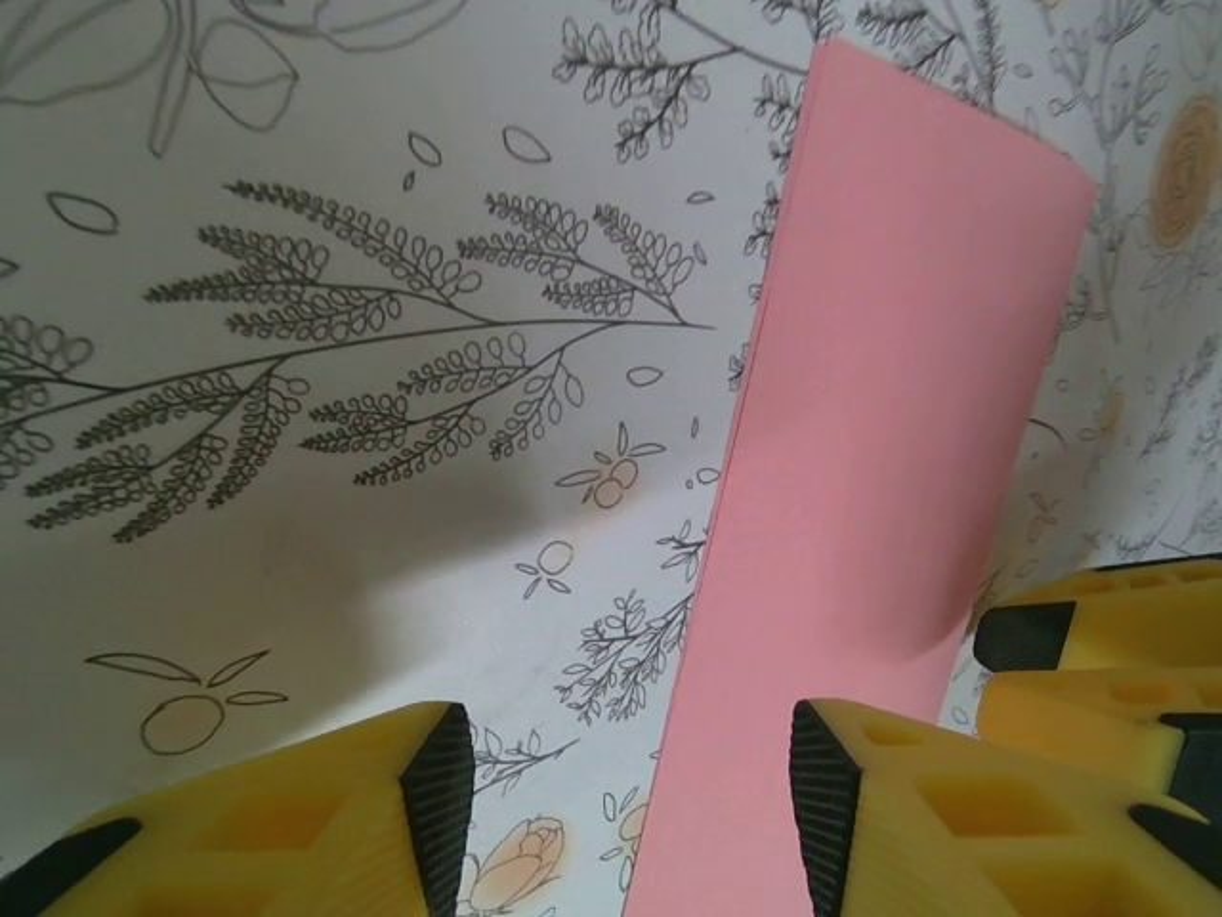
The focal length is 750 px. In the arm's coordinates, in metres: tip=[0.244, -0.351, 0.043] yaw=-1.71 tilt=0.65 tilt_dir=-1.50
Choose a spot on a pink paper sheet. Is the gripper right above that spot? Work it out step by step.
Pink paper sheet: at (905, 323)
Going straight down, the gripper lands at: (525, 639)
Error right in the image ≈ 0.086 m
Error up in the image ≈ 0.039 m
Image right, in the arm's axes = (cos(yaw), sin(yaw)) = (cos(-1.71), sin(-1.71)) = (-0.139, -0.990)
Image up, in the arm's axes = (-sin(yaw), cos(yaw)) = (0.990, -0.139)
Move = error right × image right + error up × image up = 0.086 × (-0.139, -0.990) + 0.039 × (0.990, -0.139) = (0.027, -0.091) m
New position = tip + move = (0.244, -0.351) + (0.027, -0.091) = (0.271, -0.442) m
Length of the move = √(0.027² + (-0.091)²) = 0.095 m
Lined up (within 0.02 m)? 0.095 ≥ 0.02, so no
